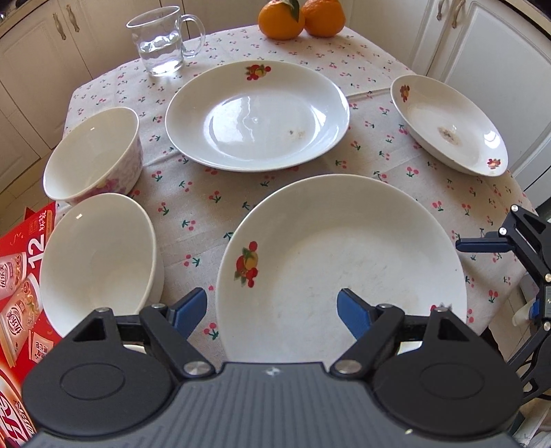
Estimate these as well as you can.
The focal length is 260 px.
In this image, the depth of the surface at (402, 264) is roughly 0.193m.
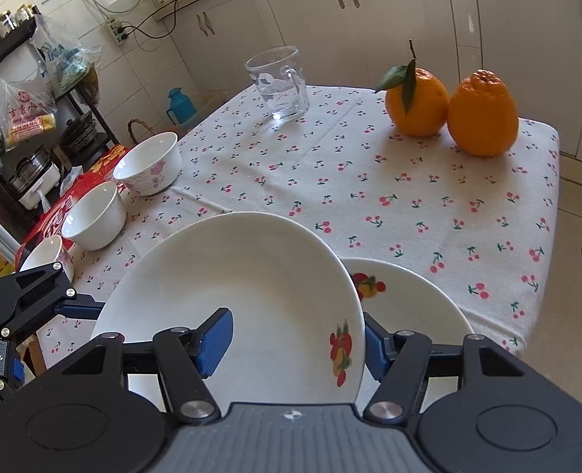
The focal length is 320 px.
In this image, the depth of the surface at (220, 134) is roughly 0.501m.
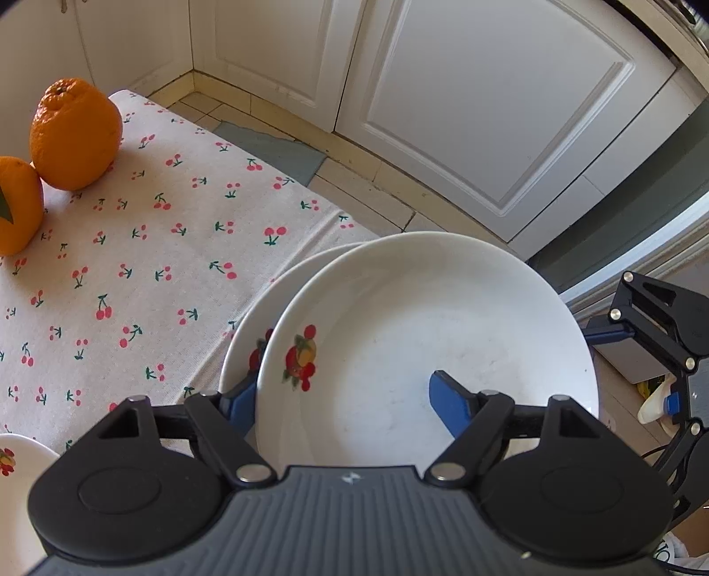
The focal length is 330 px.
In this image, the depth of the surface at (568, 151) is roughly 0.538m.
